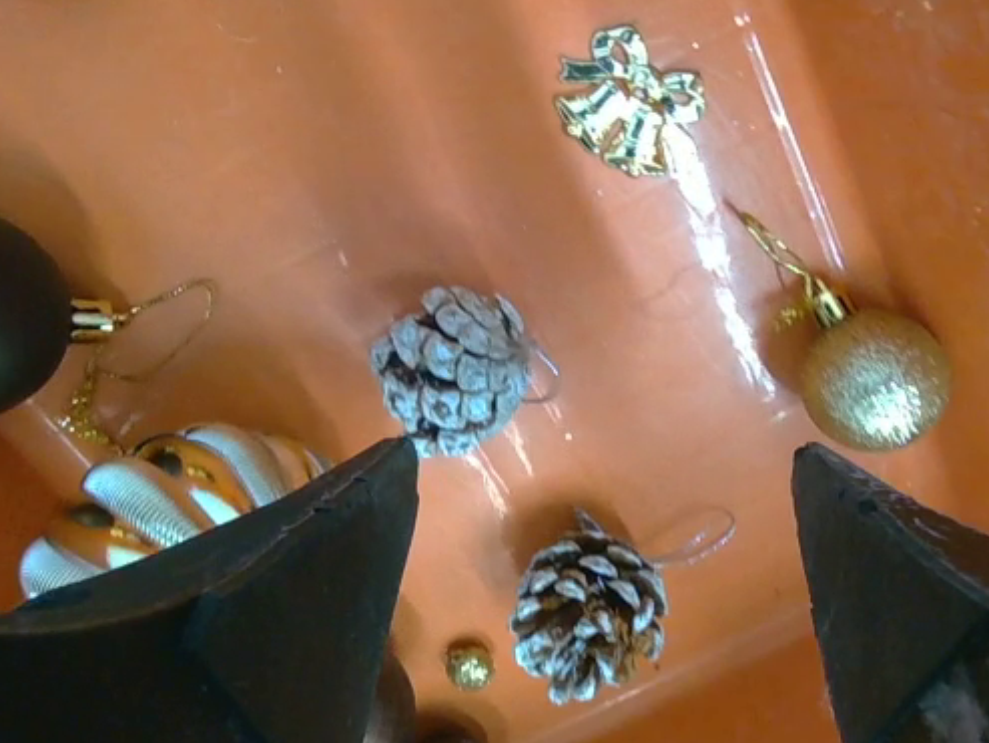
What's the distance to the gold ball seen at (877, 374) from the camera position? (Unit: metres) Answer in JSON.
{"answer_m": 0.198}
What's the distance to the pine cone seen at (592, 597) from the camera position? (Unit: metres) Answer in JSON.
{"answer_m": 0.210}
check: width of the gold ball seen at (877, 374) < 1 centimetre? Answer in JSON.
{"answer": false}
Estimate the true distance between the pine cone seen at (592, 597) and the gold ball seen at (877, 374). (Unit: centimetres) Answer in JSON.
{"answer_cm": 9.5}
